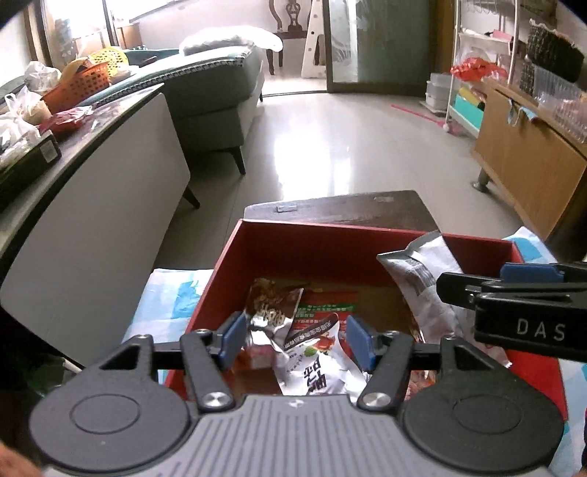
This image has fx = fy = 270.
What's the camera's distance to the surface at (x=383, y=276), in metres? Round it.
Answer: Maybe 0.26 metres.
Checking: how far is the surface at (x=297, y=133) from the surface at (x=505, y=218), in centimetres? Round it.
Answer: About 89 centimetres.
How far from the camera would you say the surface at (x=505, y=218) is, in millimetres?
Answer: Close to 679 millimetres.
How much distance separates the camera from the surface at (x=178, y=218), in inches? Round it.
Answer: About 30 inches.
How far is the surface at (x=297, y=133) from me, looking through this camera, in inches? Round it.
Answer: Roughly 44 inches.
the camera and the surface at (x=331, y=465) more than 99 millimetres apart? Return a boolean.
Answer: false
